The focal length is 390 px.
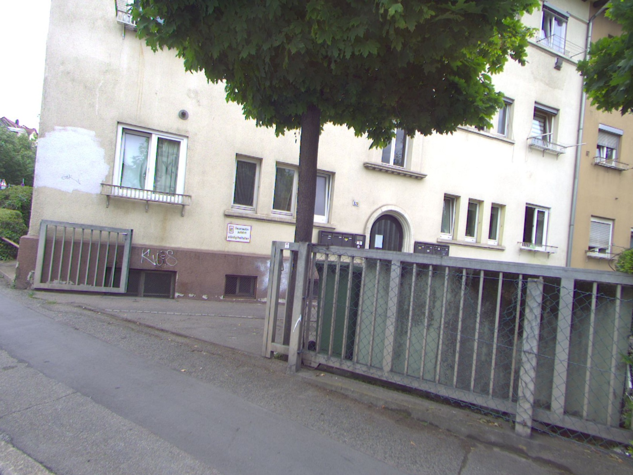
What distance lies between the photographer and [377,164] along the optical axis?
362 inches

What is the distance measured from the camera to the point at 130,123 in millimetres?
7257

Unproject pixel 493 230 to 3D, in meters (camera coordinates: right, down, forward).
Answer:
(5.28, -0.21, 11.50)

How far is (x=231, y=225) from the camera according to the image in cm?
798

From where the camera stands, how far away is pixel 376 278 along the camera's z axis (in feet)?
11.9

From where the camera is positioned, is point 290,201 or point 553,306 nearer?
point 553,306

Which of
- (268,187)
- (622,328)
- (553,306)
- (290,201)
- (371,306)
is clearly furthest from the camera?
(290,201)

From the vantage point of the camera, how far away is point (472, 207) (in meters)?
10.9

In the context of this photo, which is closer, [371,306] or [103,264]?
[371,306]

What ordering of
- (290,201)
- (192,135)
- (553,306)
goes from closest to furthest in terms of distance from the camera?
(553,306) < (192,135) < (290,201)

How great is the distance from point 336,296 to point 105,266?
5036 millimetres

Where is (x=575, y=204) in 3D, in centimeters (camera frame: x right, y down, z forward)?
(820, -99, 1213)

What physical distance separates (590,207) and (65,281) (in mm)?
14485

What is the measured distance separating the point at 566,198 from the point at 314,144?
11217mm

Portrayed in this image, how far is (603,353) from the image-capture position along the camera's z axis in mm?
2711

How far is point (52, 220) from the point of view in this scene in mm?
6786

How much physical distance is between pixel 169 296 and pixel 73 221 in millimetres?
2064

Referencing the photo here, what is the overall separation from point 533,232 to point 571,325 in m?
10.3

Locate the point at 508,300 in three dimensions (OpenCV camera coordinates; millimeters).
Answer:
(1546, 484, 3078)

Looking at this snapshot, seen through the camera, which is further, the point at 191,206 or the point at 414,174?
the point at 414,174

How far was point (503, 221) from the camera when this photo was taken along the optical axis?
1112 centimetres

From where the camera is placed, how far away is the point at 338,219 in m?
8.97

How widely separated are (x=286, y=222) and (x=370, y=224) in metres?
2.07
